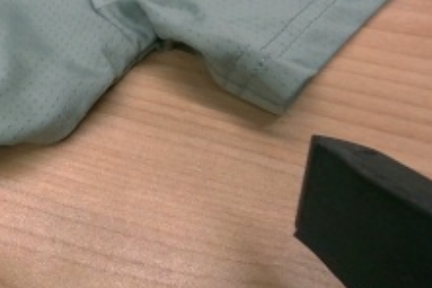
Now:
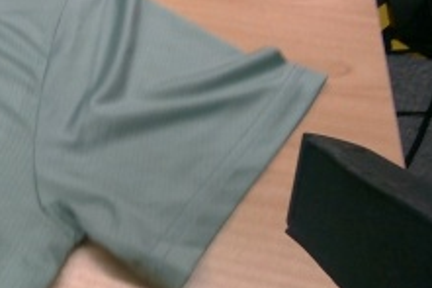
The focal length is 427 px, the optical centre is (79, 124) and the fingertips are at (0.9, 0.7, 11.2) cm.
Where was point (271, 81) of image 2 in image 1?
out of view
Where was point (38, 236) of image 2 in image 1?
[89, 40]
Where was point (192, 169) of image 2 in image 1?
out of view
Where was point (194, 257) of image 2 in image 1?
[303, 77]
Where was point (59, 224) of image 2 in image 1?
[118, 27]
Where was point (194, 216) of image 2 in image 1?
[302, 34]
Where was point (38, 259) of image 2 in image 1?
[88, 63]
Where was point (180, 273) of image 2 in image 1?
[285, 89]
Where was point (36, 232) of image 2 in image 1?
[86, 36]
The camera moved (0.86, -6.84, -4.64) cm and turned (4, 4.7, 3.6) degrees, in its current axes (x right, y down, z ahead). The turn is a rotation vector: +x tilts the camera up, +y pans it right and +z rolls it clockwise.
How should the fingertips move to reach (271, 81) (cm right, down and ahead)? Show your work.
Same point in image 1: out of view, so can't triangulate
Depth by eye ≈ 24.6 cm
Right of the camera = (x − centre x) × depth / focal length = (271 − 79) × 24.6 / 427 = 11.1 cm
Down from the camera = (y − centre y) × depth / focal length = (81 − 124) × 24.6 / 427 = -2.5 cm
Offset = (right, down, depth) − fingertips = (11.1, -2.5, 24.6) − (0.9, 0.7, 11.2) = (10.2, -3.2, 13.4) cm
Between the fingers? no
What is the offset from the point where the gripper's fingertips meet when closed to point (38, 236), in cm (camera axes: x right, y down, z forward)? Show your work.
Same point in image 1: (89, 40)
Lens distortion: small
Without the rotation = (89, 40) rotated by (-4, -4.7, -3.6) degrees = (50, 71)
Disparity in y = 71 − 236 = -165 px
Pixels from centre = 71 − 124 = -53 px
Depth = (focal length × move down − pixels from centre × move ahead) / disparity = (427 × (-6.84) − (-53) × (-4.64)) / (-165) = (-2920.68 − 245.92) / (-165) = -3166.6 / (-165) = 19.2 cm
Right of the camera = (x − centre x) × depth / focal length = (38 − 79) × 19.2 / 427 = -1.8 cm
Down from the camera = (y − centre y) × depth / focal length = (236 − 124) × 19.2 / 427 = 5.0 cm
Offset = (right, down, depth) − fingertips = (-1.8, 5.0, 19.2) − (0.9, 0.7, 11.2) = (-2.7, 4.3, 8.0) cm
Between the fingers? no
